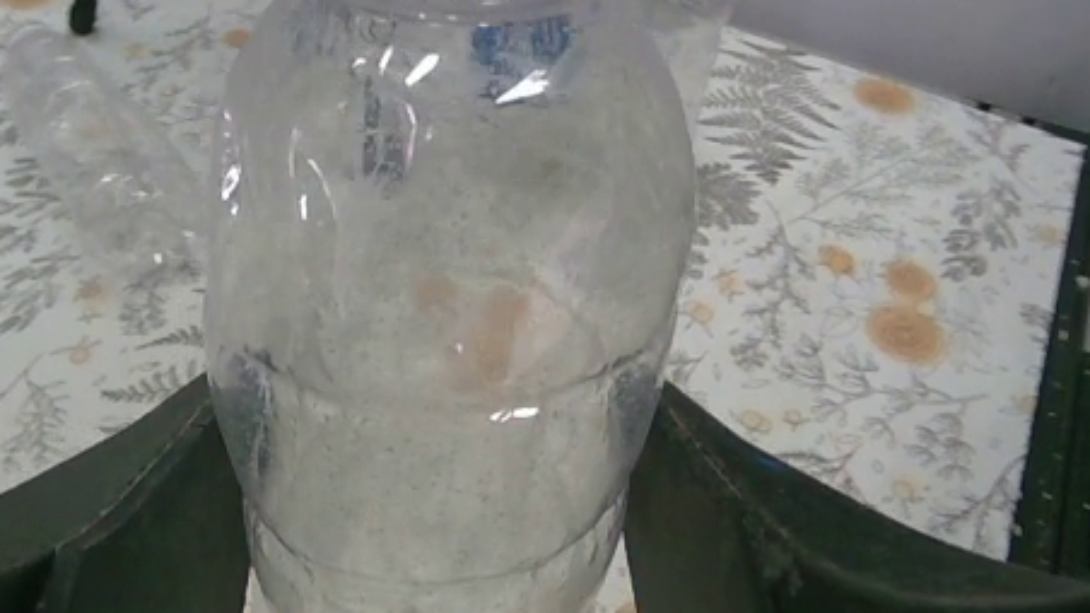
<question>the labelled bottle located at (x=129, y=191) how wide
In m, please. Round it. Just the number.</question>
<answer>0.07</answer>
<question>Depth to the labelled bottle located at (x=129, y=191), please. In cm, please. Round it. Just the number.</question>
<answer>52</answer>
